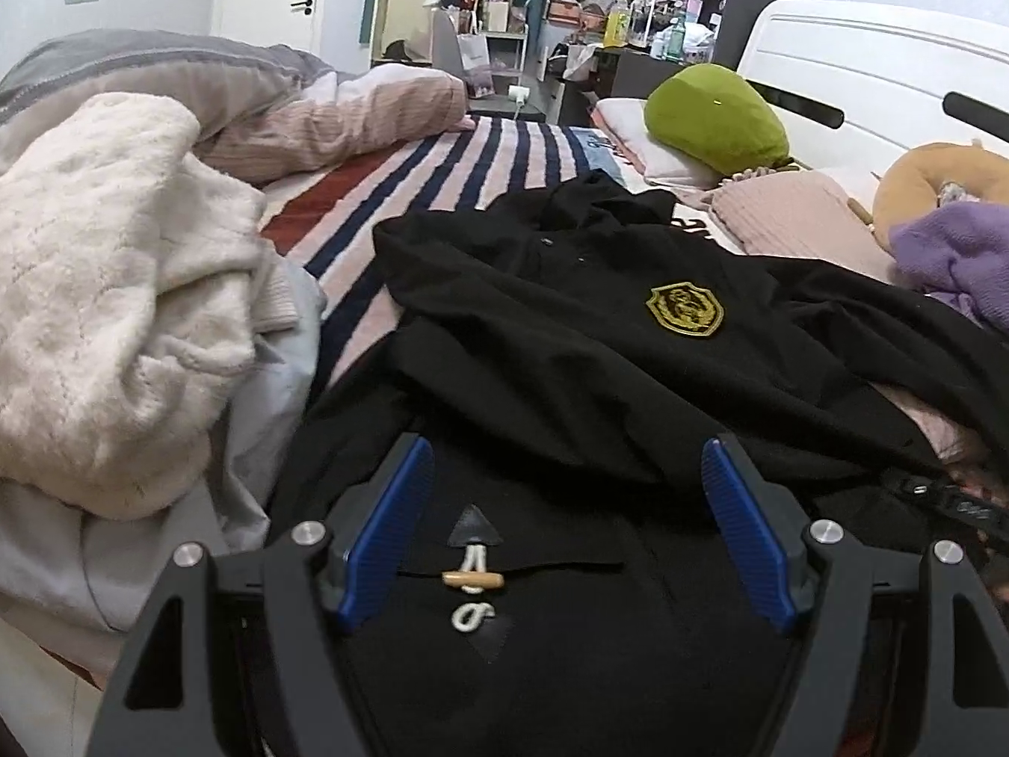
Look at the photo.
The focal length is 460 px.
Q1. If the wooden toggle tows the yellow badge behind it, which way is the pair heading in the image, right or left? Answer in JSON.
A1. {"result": "left"}

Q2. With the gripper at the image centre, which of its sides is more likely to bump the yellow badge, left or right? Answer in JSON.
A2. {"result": "right"}

